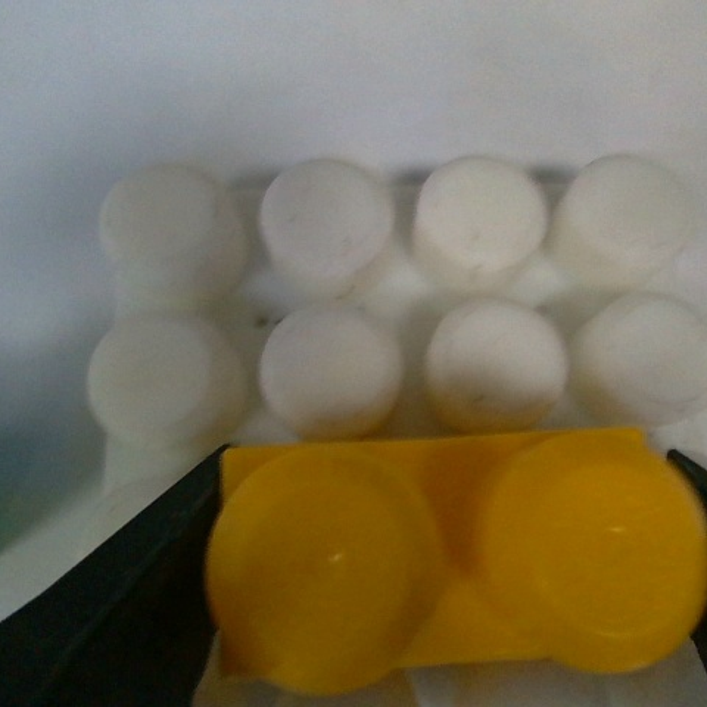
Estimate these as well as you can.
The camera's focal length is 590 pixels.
<question>What is the fingertip distance to the yellow block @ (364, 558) in cm?</question>
<answer>3.8 centimetres</answer>
